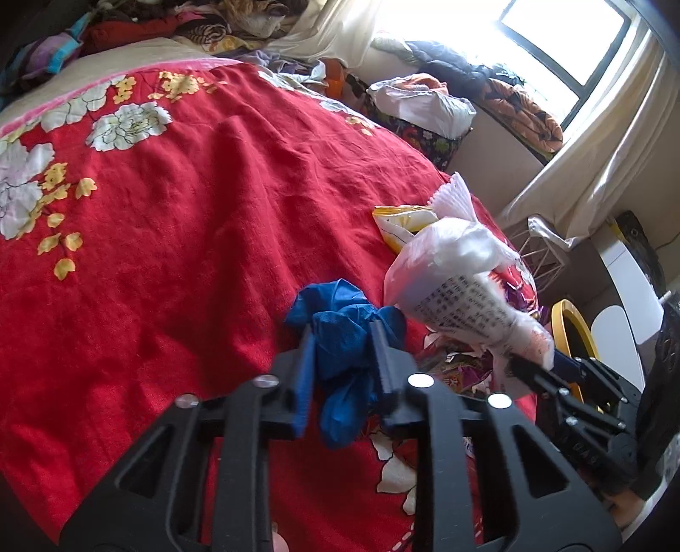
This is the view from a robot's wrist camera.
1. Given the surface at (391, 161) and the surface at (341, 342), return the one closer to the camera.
It's the surface at (341, 342).
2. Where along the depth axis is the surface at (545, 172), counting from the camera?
It's 92.7 centimetres away.
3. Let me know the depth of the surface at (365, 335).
Somewhere near 11.3 centimetres.
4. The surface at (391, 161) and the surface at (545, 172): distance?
117.7 centimetres
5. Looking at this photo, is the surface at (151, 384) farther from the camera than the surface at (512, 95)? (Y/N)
N.
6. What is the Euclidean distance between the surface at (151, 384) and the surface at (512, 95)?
It's about 170.7 centimetres.
